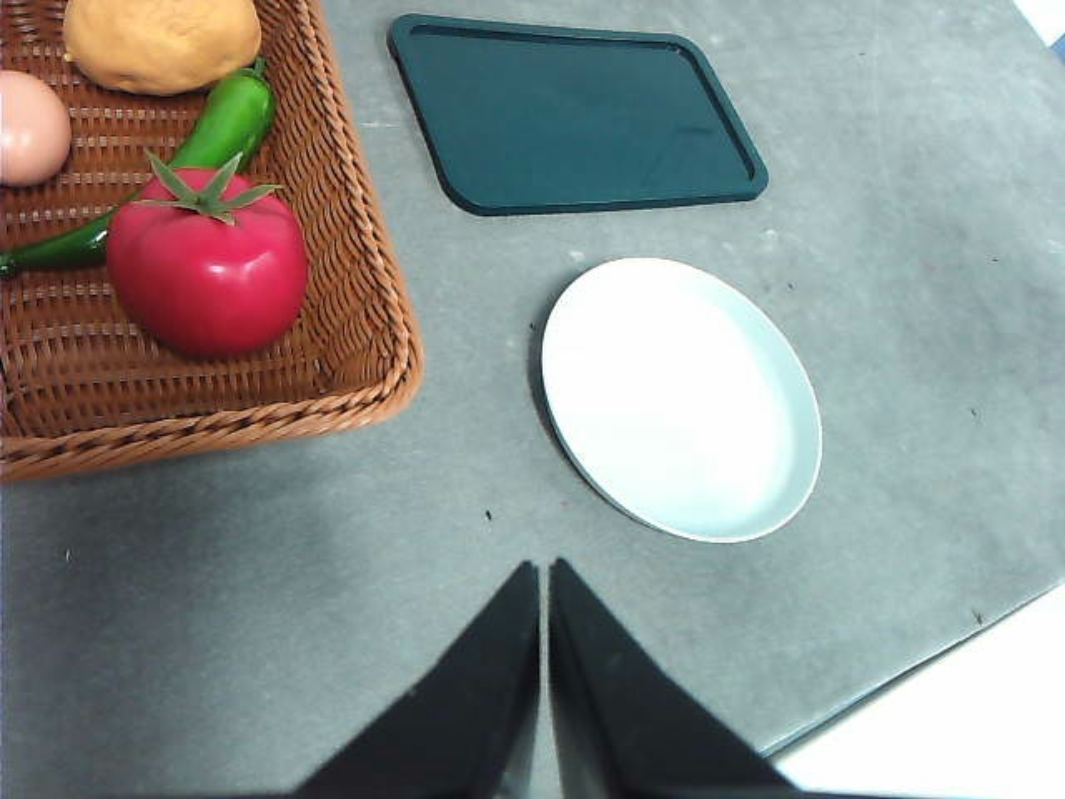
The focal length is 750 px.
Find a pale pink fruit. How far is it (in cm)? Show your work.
Position in the image: (32, 127)
Edge pixels: (35, 77), (35, 183)
Size in pixels = 183 - 77 = 106 px
Real size: about 4.8 cm
Distance from the camera = focal length * real size / size in pixels = 750 * 4.8 / 106 = 34.0 cm
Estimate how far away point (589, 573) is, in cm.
39.0
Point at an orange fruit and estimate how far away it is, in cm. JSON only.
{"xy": [162, 39], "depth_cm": 36.2}
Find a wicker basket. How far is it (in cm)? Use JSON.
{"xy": [360, 360], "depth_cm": 35.3}
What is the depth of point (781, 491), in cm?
45.1
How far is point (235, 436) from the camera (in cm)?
29.2
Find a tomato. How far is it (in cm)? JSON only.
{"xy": [210, 268], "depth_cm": 29.6}
